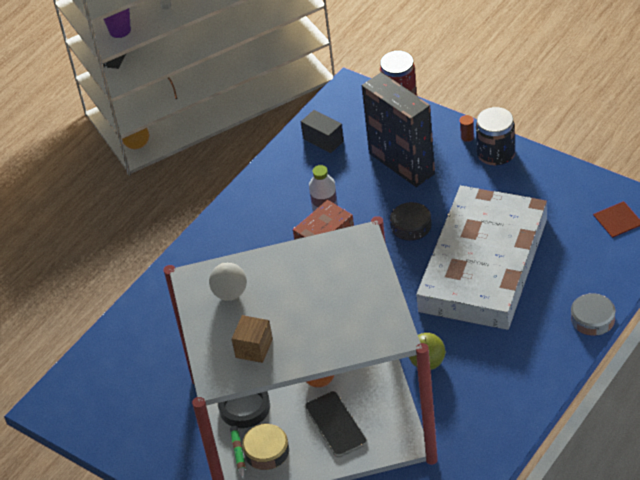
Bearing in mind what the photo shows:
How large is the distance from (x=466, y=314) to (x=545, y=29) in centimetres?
195.3

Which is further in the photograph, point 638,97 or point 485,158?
point 638,97

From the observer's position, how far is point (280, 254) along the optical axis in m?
2.98

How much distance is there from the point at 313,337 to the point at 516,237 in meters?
0.65

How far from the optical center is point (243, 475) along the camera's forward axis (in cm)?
302.5

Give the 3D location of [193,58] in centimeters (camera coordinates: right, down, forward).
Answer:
(-35.4, -50.7, 460.4)

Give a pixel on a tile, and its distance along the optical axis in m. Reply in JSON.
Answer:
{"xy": [617, 219], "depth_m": 3.393}

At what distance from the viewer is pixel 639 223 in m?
3.38

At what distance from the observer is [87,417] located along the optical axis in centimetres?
318.5

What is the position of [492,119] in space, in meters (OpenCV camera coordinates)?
(0.366, -0.256, 3.491)

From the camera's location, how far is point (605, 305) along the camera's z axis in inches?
126.00

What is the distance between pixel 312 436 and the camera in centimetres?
308.2

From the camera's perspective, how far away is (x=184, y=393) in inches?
126.03

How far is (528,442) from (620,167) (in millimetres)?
1678

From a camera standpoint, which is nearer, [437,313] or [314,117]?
[437,313]

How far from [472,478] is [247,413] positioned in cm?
44.9

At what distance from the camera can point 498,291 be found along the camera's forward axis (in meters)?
3.23

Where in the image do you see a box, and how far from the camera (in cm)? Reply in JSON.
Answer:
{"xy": [322, 131], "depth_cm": 358.9}

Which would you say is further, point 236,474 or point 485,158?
point 485,158
